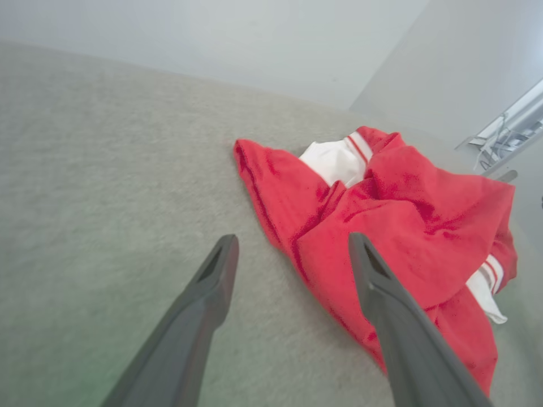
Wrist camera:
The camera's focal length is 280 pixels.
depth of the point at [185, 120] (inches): 9.8
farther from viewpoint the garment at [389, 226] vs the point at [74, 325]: garment at [389, 226]
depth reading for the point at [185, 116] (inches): 10.0
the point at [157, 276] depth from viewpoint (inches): 6.2
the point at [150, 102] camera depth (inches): 9.8
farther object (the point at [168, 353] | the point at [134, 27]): point at [134, 27]
